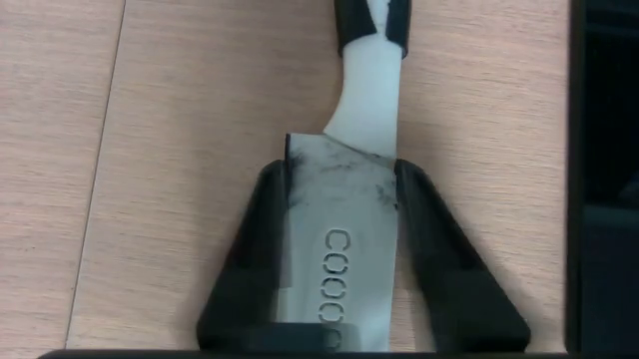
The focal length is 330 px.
> Is pixel column 627, row 291 less than 22 cm from the camera? (yes/no)
yes
> Is pixel column 328, row 210 less than 5.6 cm from the camera? (yes/no)
no
> Is the white knife at column 344, row 213 less than 7 cm from the camera? (yes/no)
no
